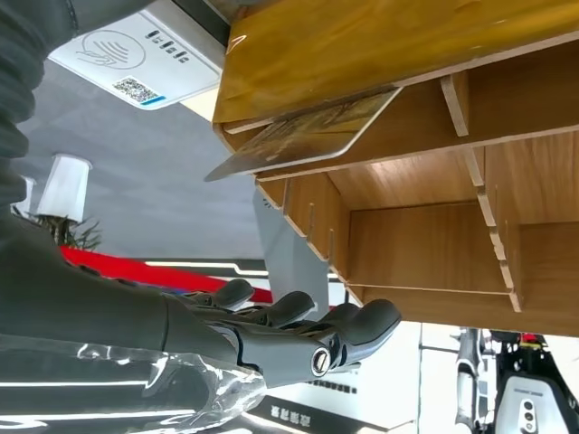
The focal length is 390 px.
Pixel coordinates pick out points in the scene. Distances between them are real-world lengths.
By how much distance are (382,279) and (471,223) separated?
57 mm

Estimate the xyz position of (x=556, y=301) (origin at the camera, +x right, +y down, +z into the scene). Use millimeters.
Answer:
(124, 39, 180)

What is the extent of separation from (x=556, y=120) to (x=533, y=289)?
0.395ft

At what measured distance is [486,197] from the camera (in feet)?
0.42

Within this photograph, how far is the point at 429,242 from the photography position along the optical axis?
0.21 metres

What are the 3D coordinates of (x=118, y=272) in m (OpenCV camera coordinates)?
(-0.400, 0.131, 0.903)

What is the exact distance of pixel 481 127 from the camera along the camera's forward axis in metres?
0.11

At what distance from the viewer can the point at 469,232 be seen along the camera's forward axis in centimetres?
19.9

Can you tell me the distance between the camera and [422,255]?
21.1cm

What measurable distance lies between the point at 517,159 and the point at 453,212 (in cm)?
4.9

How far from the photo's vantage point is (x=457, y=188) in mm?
199

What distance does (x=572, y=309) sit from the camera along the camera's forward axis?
17.6 centimetres

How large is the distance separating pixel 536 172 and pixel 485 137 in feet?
0.27

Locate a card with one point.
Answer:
[300, 138]

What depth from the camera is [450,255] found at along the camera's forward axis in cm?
20.1
